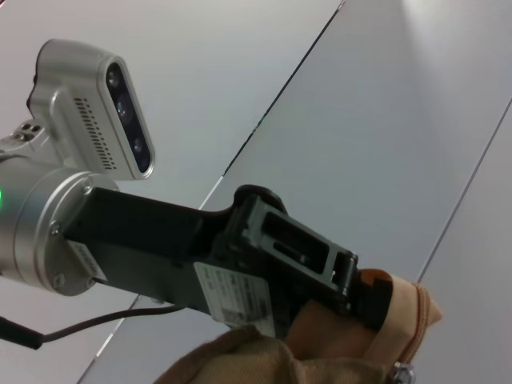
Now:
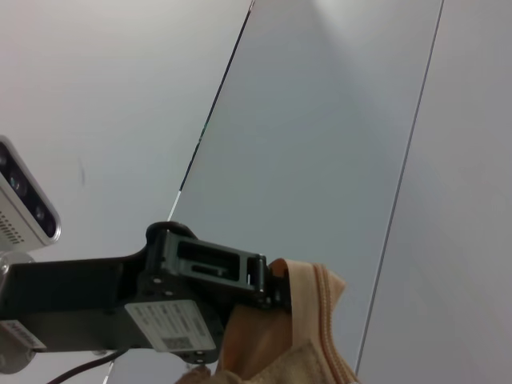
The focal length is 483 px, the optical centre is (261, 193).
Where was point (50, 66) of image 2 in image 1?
[146, 20]
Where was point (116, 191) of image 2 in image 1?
[175, 156]
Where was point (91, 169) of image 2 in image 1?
[158, 128]
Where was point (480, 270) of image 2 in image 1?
out of view
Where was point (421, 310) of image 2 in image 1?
[458, 353]
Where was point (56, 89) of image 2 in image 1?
[146, 43]
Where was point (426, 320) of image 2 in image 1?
[461, 364]
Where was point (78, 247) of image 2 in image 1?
hidden
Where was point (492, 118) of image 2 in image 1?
out of view
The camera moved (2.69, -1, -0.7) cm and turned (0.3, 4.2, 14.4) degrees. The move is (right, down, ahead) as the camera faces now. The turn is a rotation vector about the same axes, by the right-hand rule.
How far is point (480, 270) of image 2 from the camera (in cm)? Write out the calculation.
In image 1: out of view, so can't triangulate
Estimated depth ≈ 46.8 cm
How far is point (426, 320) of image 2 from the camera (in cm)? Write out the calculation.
In image 1: (461, 364)
Lens distortion: small
Corrected for the turn = (461, 364) rotated by (-0.3, -4.2, -14.4) degrees = (456, 312)
Disparity in x = 456 - 426 = 30 px
Pixels from centre = 456 - 261 = 195 px
Depth = (focal length * move right - pixels from centre * move ahead) / disparity = (483 * 2.69 - 195 * (-0.7)) / 30 = (1299.27 - (-136.5)) / 30 = 1435.77 / 30 = 47.9 cm
